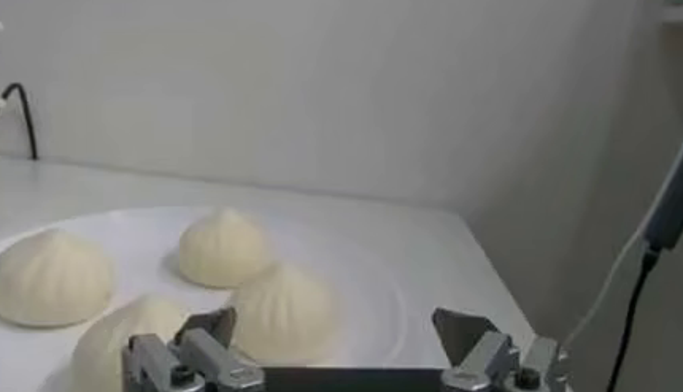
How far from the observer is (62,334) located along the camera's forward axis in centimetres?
33.1

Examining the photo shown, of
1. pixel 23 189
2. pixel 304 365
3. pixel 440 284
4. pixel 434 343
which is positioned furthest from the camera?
pixel 23 189

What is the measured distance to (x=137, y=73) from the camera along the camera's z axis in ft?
2.17

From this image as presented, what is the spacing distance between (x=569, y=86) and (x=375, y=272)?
0.39 metres

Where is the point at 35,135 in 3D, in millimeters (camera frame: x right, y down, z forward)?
(-414, -82, 688)

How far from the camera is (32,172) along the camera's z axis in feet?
2.24

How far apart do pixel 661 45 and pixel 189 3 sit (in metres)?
0.57

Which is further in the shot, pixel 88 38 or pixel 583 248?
pixel 583 248

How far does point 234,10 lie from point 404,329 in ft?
1.50

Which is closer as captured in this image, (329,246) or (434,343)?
(434,343)

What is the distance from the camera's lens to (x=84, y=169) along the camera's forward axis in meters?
0.71

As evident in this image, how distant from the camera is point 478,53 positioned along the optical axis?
2.131ft

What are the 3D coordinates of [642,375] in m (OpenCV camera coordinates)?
(0.428, 0.256, 0.768)

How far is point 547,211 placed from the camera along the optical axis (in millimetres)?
706

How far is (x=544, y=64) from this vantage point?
0.65 m

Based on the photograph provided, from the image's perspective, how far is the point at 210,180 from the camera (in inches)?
27.70

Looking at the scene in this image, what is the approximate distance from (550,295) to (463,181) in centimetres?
20.9

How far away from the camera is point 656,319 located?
74.3cm

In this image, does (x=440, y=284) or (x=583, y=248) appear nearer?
(x=440, y=284)

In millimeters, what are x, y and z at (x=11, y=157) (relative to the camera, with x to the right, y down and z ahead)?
(-466, -54, 715)

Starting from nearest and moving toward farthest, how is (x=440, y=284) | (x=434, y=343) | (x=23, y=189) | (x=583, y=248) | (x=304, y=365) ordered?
1. (x=304, y=365)
2. (x=434, y=343)
3. (x=440, y=284)
4. (x=23, y=189)
5. (x=583, y=248)

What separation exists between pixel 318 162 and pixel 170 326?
0.44 m

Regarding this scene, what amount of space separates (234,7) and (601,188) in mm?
517
